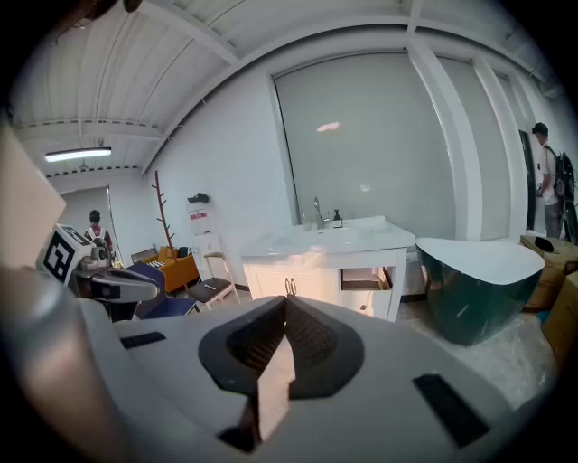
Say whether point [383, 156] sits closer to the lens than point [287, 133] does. Yes
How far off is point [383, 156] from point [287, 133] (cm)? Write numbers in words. Ninety-three centimetres
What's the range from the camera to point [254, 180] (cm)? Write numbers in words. One hundred twenty-nine centimetres
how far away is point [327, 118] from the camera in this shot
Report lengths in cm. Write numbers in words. One hundred four centimetres
